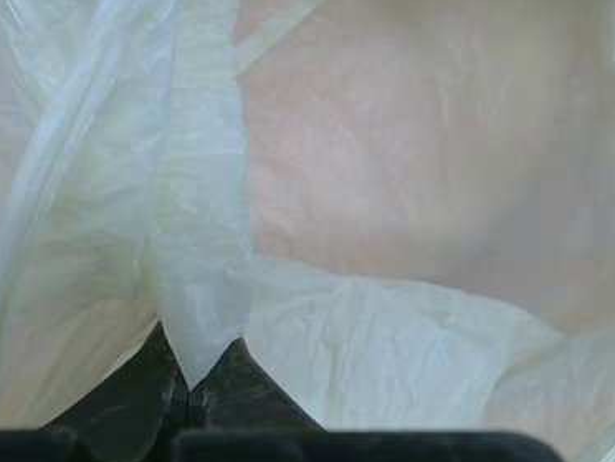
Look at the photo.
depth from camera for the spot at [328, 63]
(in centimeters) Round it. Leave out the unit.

28

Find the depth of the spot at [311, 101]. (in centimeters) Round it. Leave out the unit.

28

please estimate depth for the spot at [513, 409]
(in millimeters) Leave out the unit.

288

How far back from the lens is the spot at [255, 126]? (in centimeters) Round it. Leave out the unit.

27

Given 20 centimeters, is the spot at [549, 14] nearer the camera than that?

nope

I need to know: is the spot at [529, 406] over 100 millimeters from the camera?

yep

